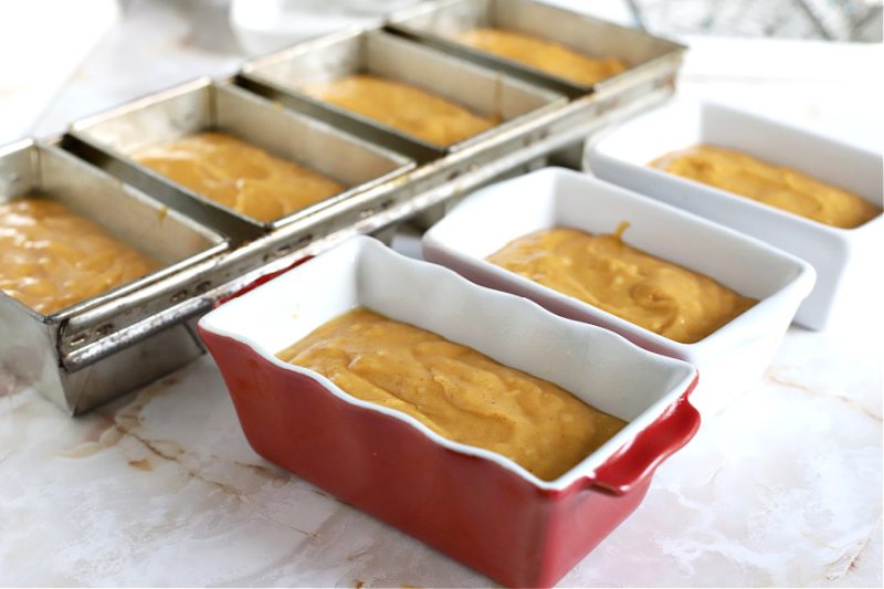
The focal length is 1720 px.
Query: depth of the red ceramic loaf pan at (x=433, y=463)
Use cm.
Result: 51.3
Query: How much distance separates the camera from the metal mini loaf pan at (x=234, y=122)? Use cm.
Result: 75.6
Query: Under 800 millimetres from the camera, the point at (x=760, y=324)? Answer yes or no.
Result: Yes
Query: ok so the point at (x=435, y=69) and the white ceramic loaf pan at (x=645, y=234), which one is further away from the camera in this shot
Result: point at (x=435, y=69)
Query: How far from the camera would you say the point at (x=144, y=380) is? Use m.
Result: 0.619
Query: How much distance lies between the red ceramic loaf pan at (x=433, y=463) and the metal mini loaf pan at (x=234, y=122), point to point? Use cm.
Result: 28.8
